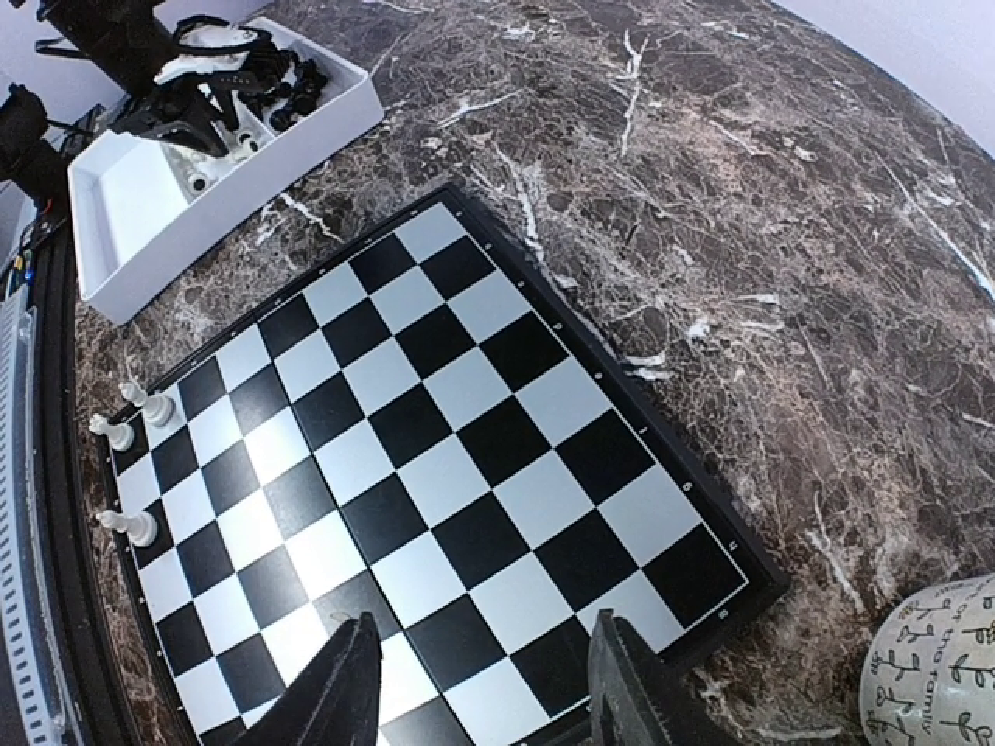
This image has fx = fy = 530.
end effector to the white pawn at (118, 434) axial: 0.163 m
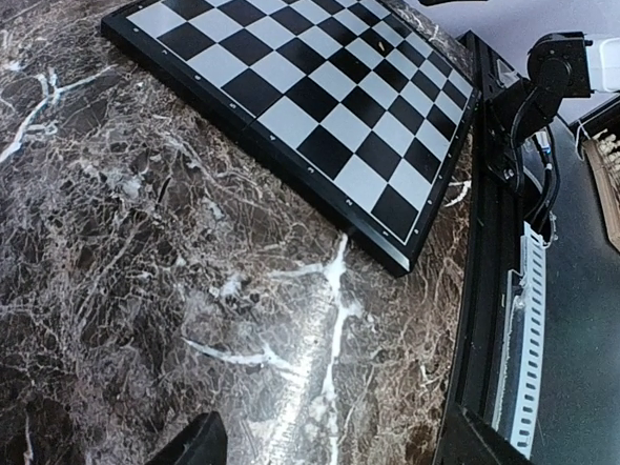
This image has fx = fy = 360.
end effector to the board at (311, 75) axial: 0.219 m
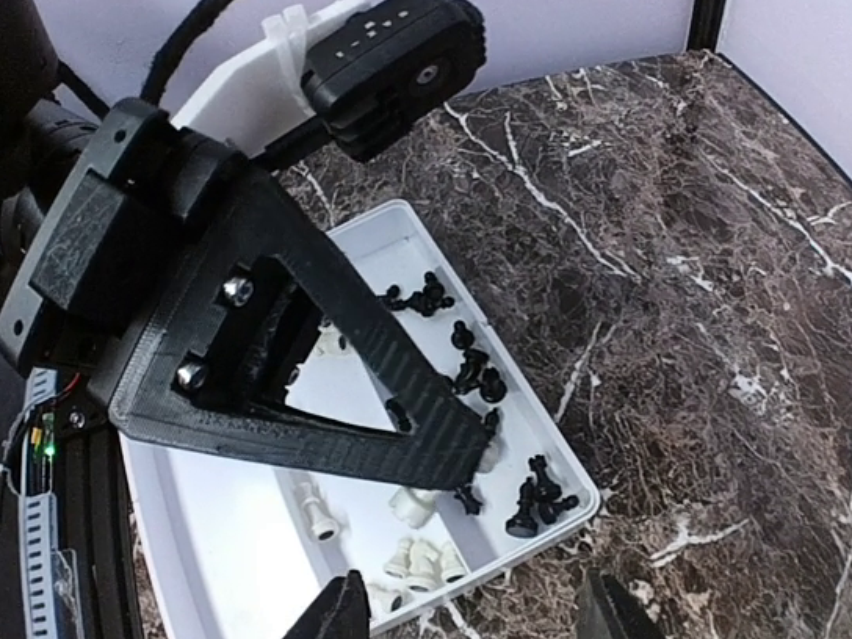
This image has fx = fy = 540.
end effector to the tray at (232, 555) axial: 0.153 m
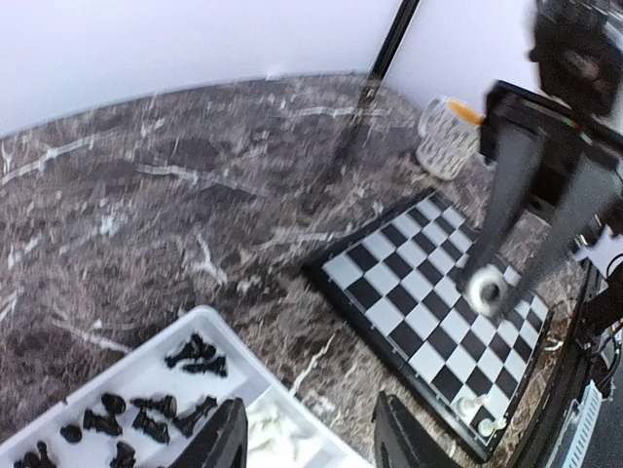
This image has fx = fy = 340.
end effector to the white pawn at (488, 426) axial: 0.100 m
